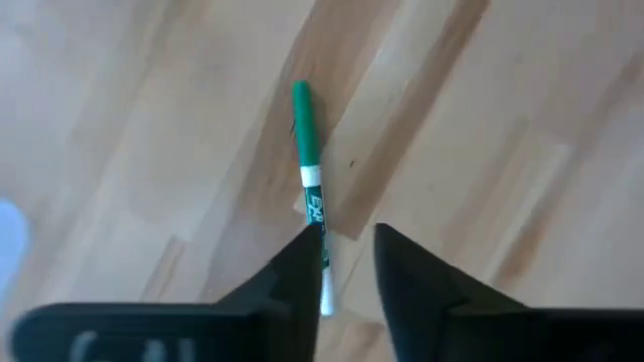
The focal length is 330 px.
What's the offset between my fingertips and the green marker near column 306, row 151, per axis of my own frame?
0.021m to the left, 0.010m up, 0.083m forward.
